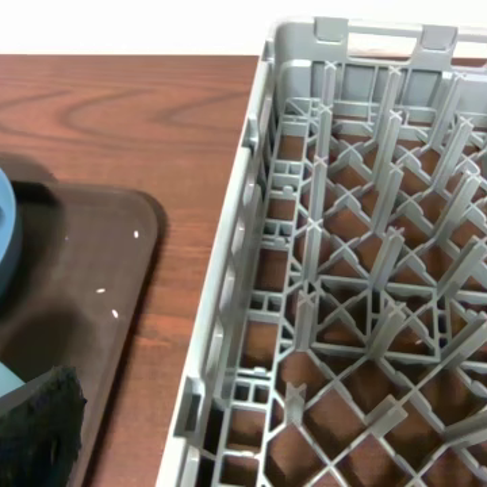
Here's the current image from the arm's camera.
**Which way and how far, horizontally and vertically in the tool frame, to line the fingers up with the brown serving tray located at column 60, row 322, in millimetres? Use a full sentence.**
The sideways and vertical offset from the gripper's axis to the brown serving tray located at column 60, row 322 is 177 mm left and 130 mm down.

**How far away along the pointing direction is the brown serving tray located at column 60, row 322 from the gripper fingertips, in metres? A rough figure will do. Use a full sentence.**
The approach depth from the fingertips to the brown serving tray located at column 60, row 322 is about 0.21 m.

